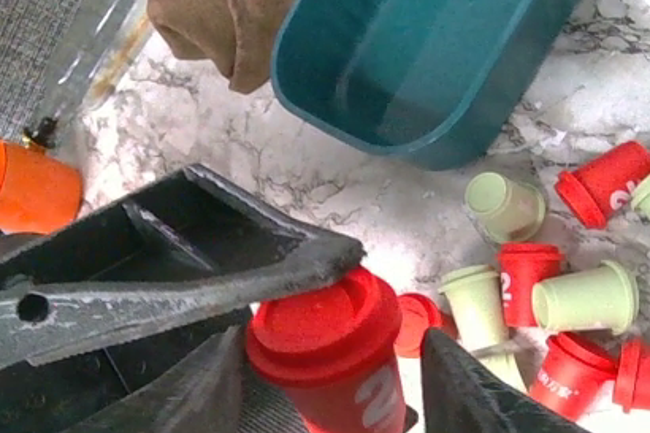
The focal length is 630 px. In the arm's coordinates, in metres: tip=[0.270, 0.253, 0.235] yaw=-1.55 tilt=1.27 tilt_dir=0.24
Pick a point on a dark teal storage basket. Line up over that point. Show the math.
Dark teal storage basket: pixel (425, 19)
Where the gripper would land: (315, 348)
Gap right in the picture ≈ -0.063 m, after correcting for the viewing angle (in raw pixels, the point is right of the landing spot)
Gap up in the picture ≈ 0.269 m
Picture right, in the arm's axes = (cos(yaw), sin(yaw)) = (cos(-1.55), sin(-1.55)) = (0.021, -1.000)
Picture up, in the arm's axes = (-sin(yaw), cos(yaw)) = (1.000, 0.021)
Move = gap right × picture right + gap up × picture up = -0.063 × (0.021, -1.000) + 0.269 × (1.000, 0.021) = (0.268, 0.069) m
New position = tip + move = (0.270, 0.253) + (0.268, 0.069) = (0.538, 0.322) m
Distance to move = √(0.268² + 0.069²) = 0.277 m
Already lined up (within 0.02 m)? 0.277 ≥ 0.02, so no
